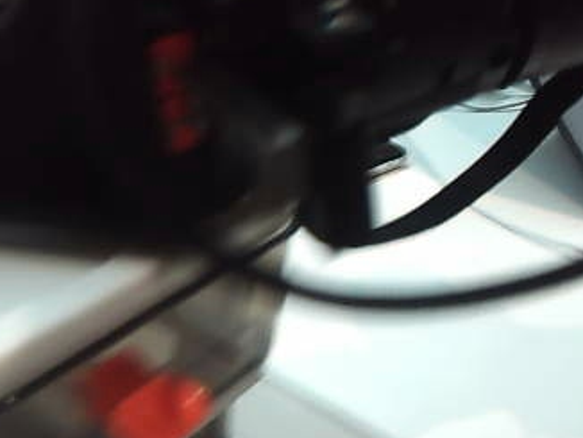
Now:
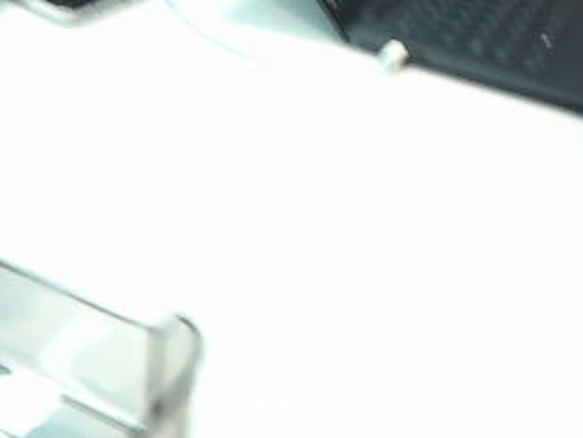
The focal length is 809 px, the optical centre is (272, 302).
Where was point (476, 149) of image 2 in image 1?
out of view
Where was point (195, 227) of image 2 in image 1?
[486, 407]
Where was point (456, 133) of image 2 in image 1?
out of view
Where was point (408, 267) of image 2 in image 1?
out of view
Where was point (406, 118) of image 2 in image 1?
out of view
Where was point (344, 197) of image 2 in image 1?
out of view
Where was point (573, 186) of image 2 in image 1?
out of view
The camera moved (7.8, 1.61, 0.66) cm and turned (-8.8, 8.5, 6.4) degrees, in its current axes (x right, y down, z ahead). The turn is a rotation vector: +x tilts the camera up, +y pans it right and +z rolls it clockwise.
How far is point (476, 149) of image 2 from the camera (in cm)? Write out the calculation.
In image 1: out of view, so can't triangulate
Depth by eye ≈ 44.7 cm
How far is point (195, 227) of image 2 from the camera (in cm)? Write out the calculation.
In image 1: (486, 407)
Lens distortion: small
Corrected for the turn = (486, 407) rotated by (8.8, -8.5, -6.4) degrees = (364, 264)
Disparity in x = 364 - 195 = 169 px
Pixels from centre = 364 - 272 = 92 px
Depth = (focal length * move right - pixels from centre * move ahead) / disparity = (809 * 7.8 - 92 * 0.66) / 169 = (6310.2 - 60.72) / 169 = 6249.48 / 169 = 37.0 cm
